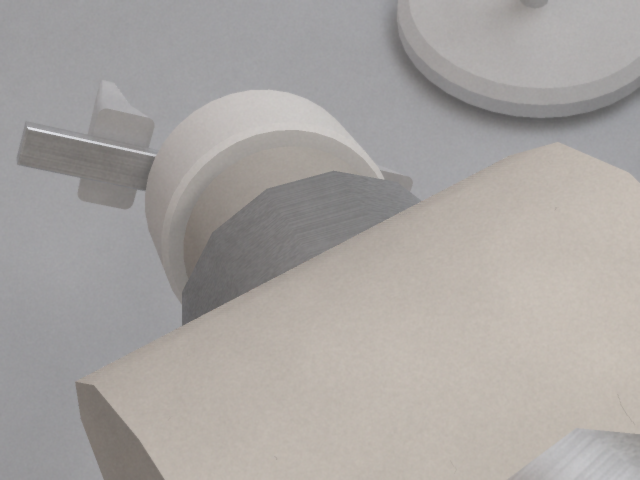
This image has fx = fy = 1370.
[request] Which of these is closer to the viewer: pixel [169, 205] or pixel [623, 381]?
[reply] Pixel [623, 381].
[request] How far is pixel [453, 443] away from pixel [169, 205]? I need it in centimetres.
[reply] About 15.3 cm.
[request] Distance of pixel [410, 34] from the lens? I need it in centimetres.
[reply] About 61.0 cm.
